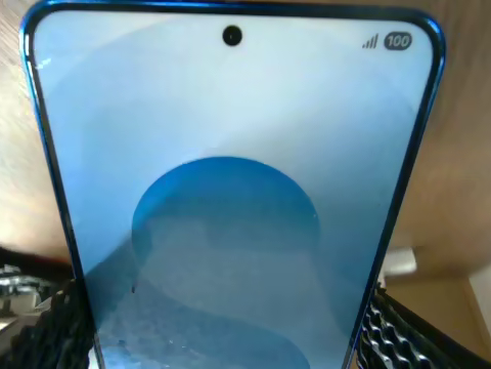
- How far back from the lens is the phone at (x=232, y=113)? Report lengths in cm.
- About 6.6cm.
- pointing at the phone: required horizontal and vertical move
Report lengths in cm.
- That's 0.1cm to the right and 5.6cm up.
